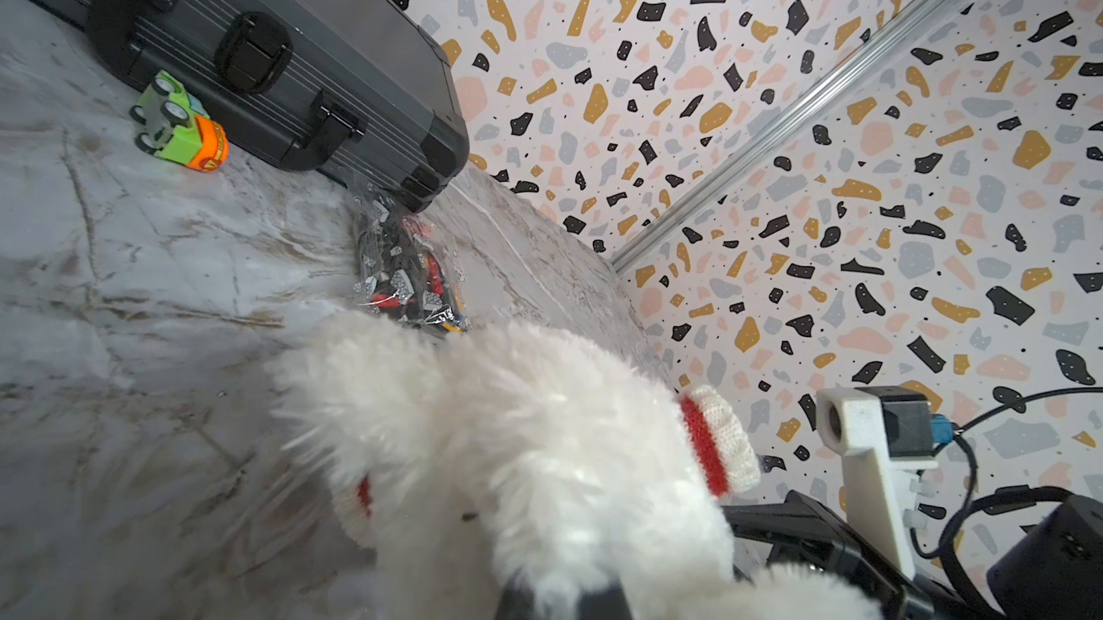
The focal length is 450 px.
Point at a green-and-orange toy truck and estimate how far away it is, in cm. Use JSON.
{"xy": [183, 137], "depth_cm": 26.2}
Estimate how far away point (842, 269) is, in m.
0.793
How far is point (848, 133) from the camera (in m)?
0.851
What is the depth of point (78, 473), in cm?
16.6
